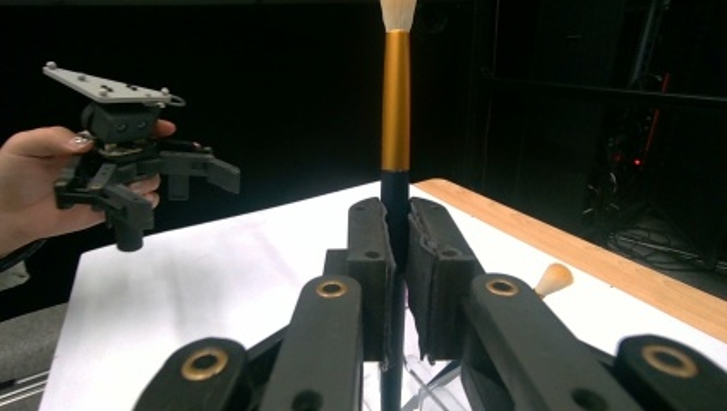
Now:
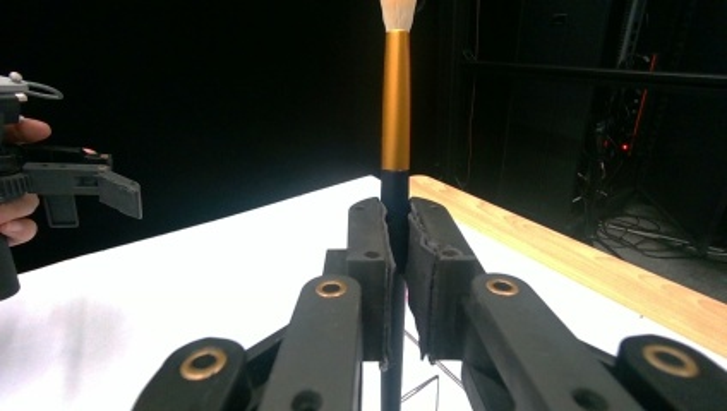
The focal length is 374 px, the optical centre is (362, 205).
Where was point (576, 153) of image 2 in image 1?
[587, 166]
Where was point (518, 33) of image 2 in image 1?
[534, 52]
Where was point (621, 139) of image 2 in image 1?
[633, 155]
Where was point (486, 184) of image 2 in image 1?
[499, 193]
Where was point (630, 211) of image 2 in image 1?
[641, 225]
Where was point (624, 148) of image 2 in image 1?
[637, 163]
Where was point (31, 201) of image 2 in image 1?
[157, 179]
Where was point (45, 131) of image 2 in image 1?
[172, 129]
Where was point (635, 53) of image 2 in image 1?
[648, 72]
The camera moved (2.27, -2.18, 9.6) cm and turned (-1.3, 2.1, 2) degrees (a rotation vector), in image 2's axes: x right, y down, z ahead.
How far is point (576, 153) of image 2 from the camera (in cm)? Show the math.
In image 1: (587, 166)
Lens distortion: small
Corrected for the turn = (587, 166) rotated by (1.3, -2.1, -2) degrees = (568, 151)
Disparity in x = 568 − 576 = -8 px, too small to triangulate
Depth ≈ 138.6 cm
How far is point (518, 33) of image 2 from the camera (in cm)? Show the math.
In image 1: (534, 52)
Lens distortion: small
Corrected for the turn = (534, 52) rotated by (1.3, -2.1, -2) degrees = (514, 39)
Disparity in y = 39 − 33 = 6 px, too small to triangulate
Depth ≈ 138.1 cm
